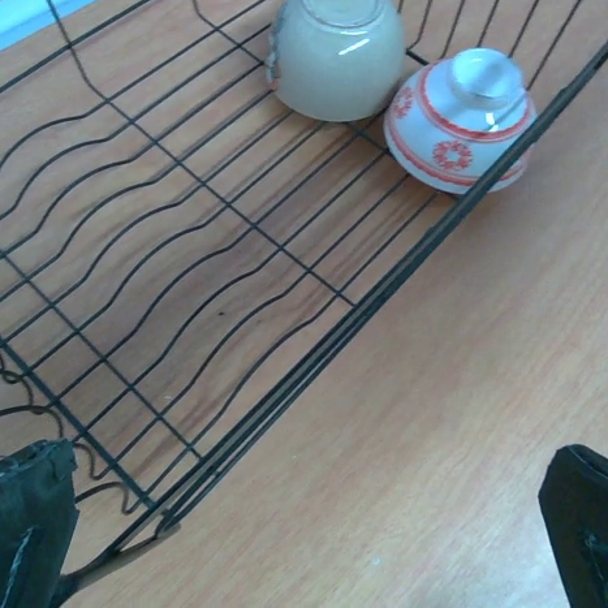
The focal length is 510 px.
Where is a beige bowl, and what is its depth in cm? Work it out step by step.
Pixel: (336, 50)
Edge pixels: (270, 52), (405, 52)
Size in the image = 405 - 270 = 135 px
True size ~ 10.3 cm
Depth = focal length * true size / size in the image = 510 * 10.3 / 135 = 38.9 cm
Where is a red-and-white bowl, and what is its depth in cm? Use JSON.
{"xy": [460, 120], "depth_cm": 34.1}
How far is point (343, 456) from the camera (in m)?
0.32
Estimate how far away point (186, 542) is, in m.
0.30
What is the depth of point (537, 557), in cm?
30.3
